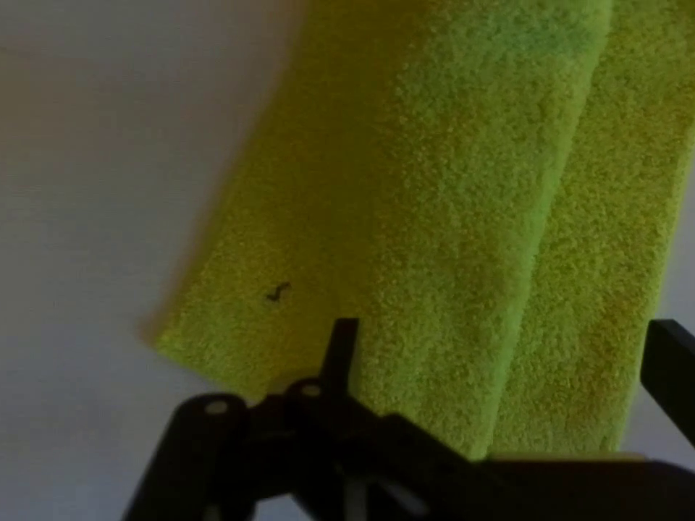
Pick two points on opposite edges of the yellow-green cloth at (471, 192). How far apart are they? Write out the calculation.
Physical size ≈ 15.7 cm
Edge pixels: (254, 133), (667, 246)
Size in the image = √((667 − 254)² + (246 − 133)²) = 428 px
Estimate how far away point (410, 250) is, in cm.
17.7
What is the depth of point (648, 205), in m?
0.194
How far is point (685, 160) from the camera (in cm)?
19.1
